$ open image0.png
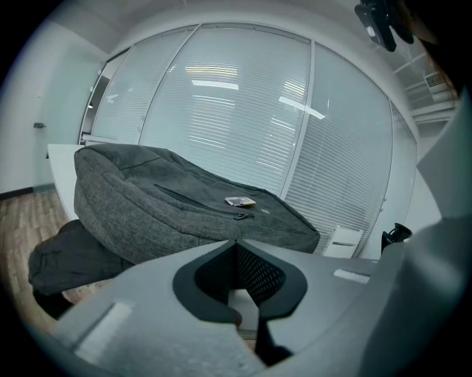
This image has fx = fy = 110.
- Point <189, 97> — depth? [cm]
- 61 cm, roughly.
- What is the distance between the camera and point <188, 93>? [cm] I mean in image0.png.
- Roughly 60 cm.
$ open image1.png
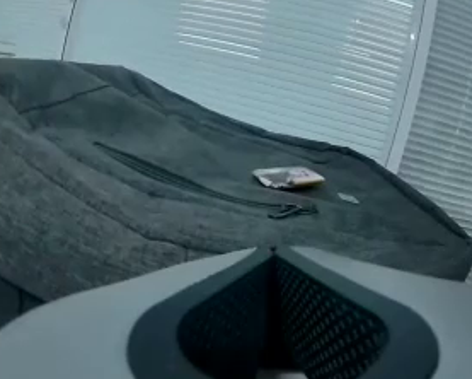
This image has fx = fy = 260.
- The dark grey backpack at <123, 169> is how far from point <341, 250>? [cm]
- Roughly 14 cm in a straight line.
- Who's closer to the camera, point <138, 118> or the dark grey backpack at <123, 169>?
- The dark grey backpack at <123, 169> is closer.
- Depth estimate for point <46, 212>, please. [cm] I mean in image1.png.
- I'd say 10 cm.
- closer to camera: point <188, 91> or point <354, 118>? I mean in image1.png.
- The closer one is point <354, 118>.
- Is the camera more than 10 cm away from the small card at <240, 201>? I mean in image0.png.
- Yes
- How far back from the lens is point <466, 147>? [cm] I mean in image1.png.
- Its depth is about 52 cm.
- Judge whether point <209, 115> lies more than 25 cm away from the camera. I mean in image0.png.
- Yes
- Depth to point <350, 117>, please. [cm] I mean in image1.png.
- 60 cm.
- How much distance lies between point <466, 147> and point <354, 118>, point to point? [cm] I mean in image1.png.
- My estimate is 33 cm.
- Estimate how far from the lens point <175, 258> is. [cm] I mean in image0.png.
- About 7 cm.
